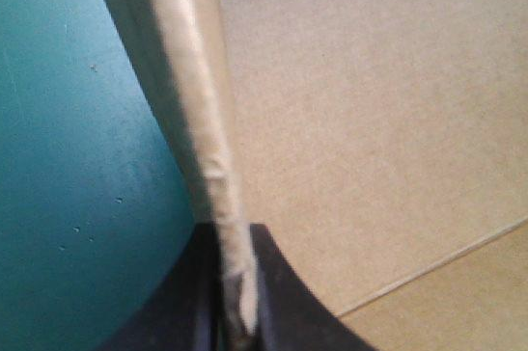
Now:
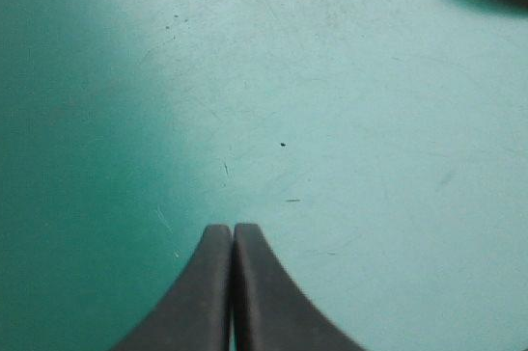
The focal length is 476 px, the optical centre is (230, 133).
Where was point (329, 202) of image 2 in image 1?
out of view
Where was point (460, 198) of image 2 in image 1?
out of view
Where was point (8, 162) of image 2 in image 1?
out of view
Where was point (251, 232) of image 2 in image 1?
on the gripper
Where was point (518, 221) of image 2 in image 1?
out of view
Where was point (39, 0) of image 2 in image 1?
out of view
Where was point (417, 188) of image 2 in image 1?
out of view
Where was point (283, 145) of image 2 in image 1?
out of view
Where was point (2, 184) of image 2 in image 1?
out of view
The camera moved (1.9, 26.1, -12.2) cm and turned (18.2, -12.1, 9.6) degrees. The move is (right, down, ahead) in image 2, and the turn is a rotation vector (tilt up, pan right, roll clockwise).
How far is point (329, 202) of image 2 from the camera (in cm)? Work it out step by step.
Same point in image 1: out of view, so can't triangulate
Depth by eye ~ 30.7 cm
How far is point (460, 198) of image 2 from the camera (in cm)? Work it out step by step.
Same point in image 1: out of view, so can't triangulate
Depth by eye ~ 30.0 cm
